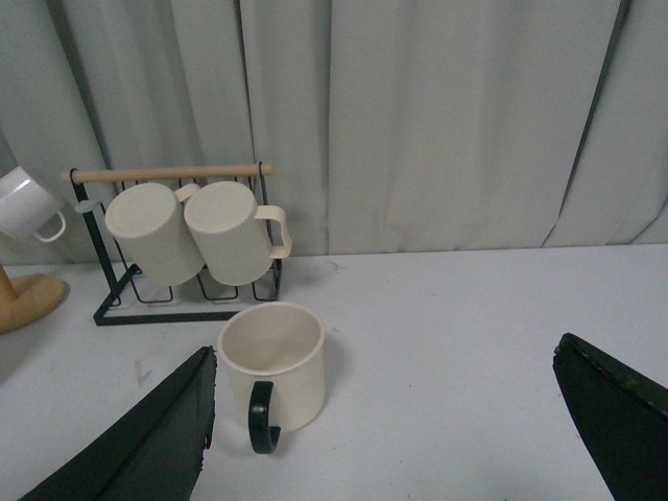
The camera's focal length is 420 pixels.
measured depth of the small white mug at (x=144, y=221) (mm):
425
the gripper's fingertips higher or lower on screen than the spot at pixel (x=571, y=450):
higher
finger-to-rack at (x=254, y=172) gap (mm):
416
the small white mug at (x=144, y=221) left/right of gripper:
left
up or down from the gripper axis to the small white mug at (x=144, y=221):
down
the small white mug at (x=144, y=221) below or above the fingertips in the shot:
above
